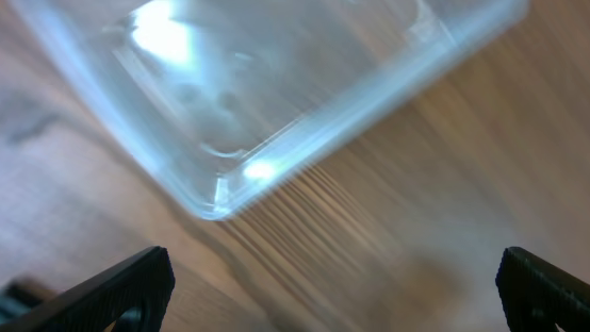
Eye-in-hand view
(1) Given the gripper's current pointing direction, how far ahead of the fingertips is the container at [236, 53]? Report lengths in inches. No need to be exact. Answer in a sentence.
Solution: The gripper's remaining advance to be level with the container at [236, 53] is 10 inches.
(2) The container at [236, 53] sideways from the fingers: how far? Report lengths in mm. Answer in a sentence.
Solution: The left/right displacement of the container at [236, 53] relative to the tool tip is 93 millimetres to the left.
